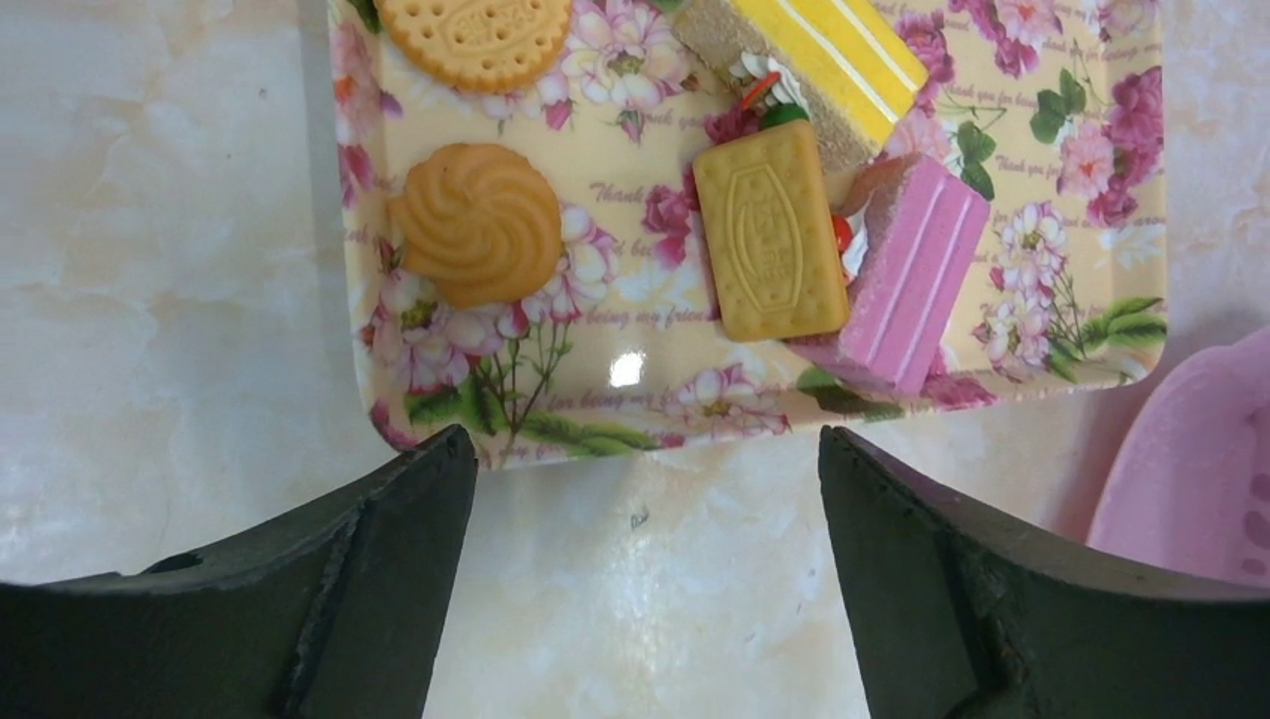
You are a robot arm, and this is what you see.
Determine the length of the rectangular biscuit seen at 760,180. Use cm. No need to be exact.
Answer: Around 6 cm.
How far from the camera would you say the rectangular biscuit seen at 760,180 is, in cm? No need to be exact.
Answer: Around 17 cm.
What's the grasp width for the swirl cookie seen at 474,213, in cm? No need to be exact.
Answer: Around 4 cm.
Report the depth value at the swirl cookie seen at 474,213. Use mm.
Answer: Around 154 mm.
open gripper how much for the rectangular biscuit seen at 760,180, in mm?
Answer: Around 35 mm.
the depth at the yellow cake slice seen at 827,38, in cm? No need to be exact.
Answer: Around 17 cm.
